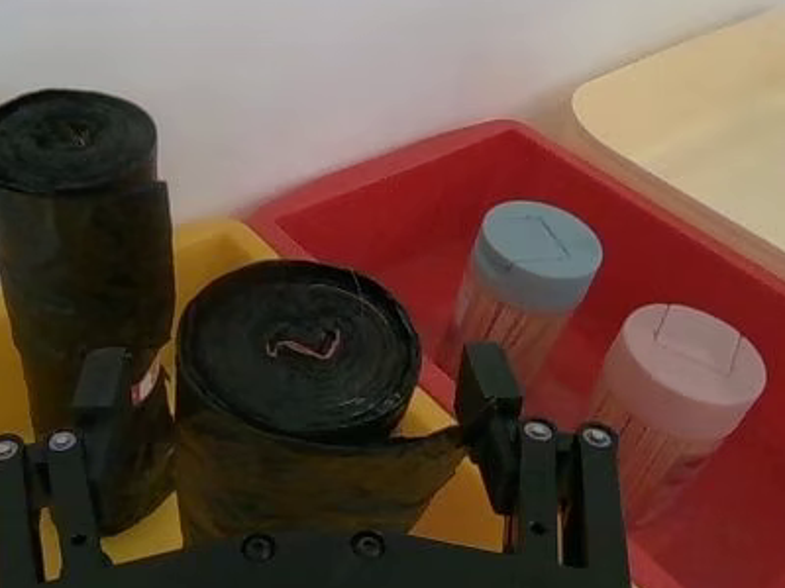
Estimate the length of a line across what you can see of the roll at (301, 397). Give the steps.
Actual size ≈ 4.4 cm
Edge pixels: (176, 406), (413, 390)
Apparent size = √((413 − 176)² + (406 − 390)²) = 238 px
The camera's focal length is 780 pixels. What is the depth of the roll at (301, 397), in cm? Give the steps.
Distance = focal length × actual size ÷ apparent size = 780 × 4.4 ÷ 238 = 14.4 cm
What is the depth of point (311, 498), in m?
0.14
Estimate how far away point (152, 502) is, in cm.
27.5
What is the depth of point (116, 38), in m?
0.26
